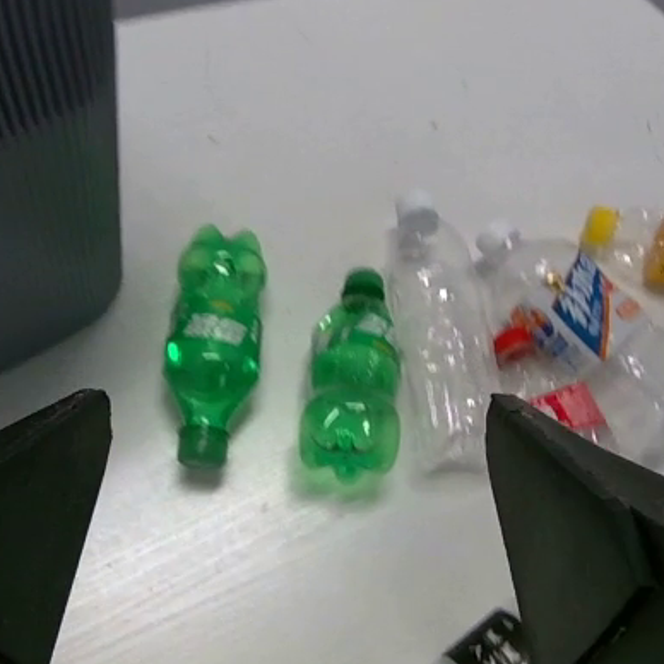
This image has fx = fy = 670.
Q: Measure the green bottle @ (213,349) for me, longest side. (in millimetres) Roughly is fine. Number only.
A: 157
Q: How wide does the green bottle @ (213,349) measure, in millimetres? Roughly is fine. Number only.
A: 57
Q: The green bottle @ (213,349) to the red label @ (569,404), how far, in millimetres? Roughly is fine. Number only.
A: 229
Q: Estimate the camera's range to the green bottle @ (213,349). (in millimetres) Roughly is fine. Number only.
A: 406
